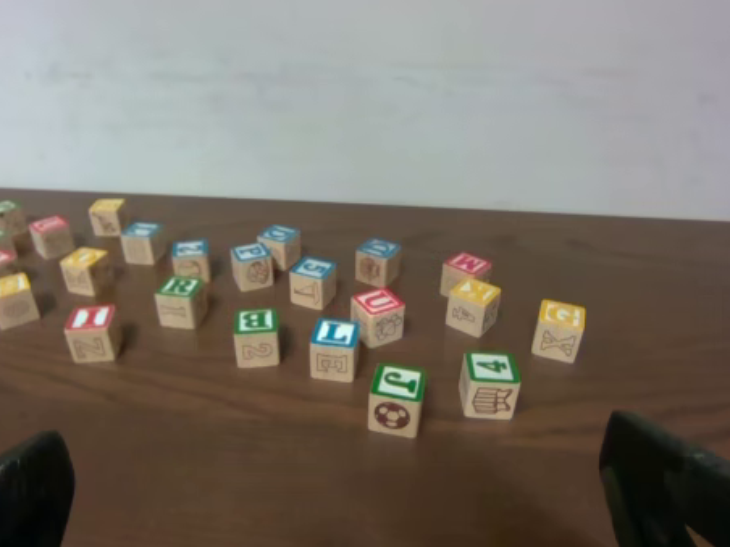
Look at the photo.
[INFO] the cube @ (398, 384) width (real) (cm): 3.0
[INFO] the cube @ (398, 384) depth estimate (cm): 31.3
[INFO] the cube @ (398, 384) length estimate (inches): 1.6
